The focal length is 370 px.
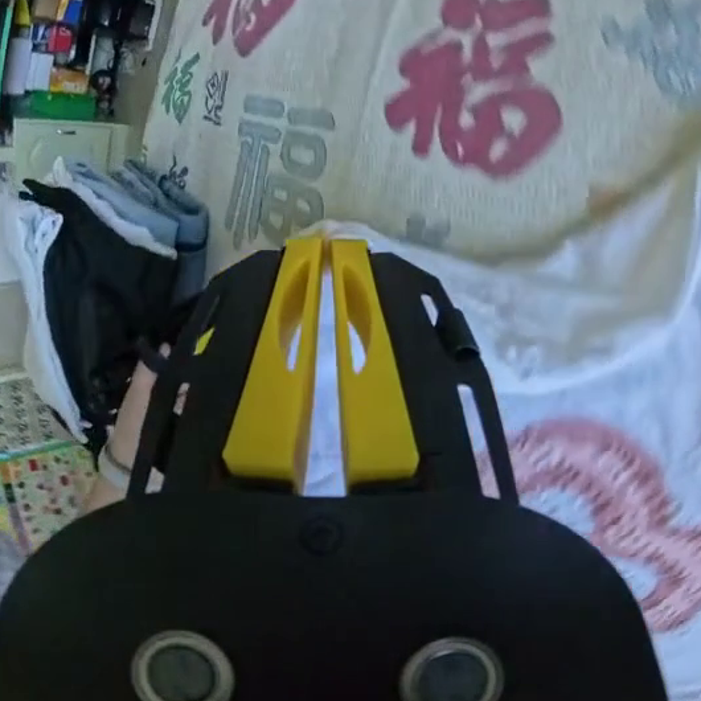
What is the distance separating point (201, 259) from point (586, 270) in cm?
38.9

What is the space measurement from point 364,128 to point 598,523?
0.318 m

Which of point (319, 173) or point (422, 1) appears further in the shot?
point (319, 173)

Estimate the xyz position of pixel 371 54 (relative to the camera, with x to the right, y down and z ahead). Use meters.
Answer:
(0.018, -0.209, 0.212)

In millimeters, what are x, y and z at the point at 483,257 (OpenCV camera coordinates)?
(81, -53, 214)

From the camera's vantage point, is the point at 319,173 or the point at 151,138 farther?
the point at 151,138

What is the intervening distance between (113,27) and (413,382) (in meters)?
2.093

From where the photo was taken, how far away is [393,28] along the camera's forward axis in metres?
0.194

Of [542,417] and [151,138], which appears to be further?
[151,138]

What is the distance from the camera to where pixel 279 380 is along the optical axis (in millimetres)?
78

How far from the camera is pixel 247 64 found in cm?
28.4

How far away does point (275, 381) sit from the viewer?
3.06 inches

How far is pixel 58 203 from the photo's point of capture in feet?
1.109

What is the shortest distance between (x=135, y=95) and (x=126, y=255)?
1828 millimetres

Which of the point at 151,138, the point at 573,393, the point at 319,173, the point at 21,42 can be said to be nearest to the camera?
the point at 573,393

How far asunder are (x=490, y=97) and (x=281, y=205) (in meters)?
0.203

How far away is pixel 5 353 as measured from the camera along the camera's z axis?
5.358 feet

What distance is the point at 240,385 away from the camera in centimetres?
7.6

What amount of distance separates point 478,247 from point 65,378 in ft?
1.482

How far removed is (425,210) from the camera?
9.02 inches

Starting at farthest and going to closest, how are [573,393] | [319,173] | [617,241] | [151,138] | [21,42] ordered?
1. [21,42]
2. [151,138]
3. [319,173]
4. [573,393]
5. [617,241]

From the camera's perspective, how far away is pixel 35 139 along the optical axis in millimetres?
1230

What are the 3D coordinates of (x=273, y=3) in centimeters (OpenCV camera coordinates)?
(-7.1, -31.9, 24.3)
